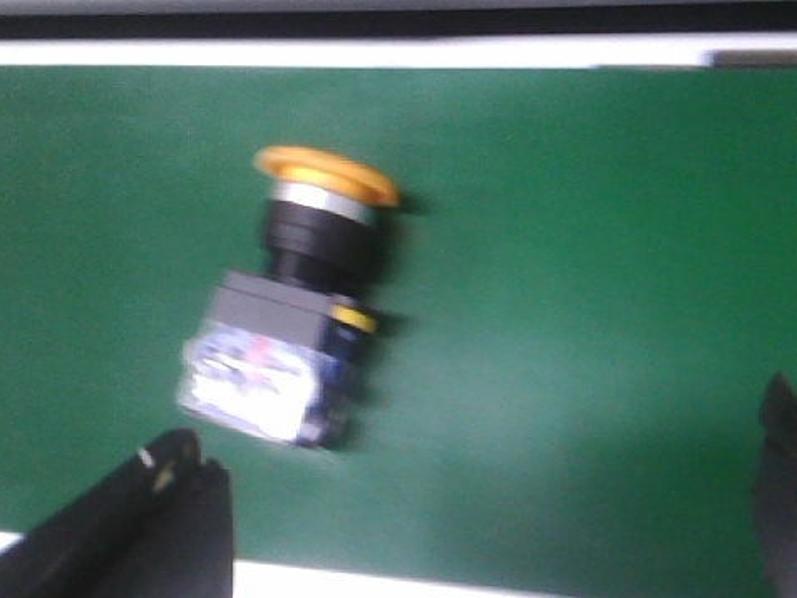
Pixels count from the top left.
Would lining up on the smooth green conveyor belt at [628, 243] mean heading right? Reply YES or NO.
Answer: YES
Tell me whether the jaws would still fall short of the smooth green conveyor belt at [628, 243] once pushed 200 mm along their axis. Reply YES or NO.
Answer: NO
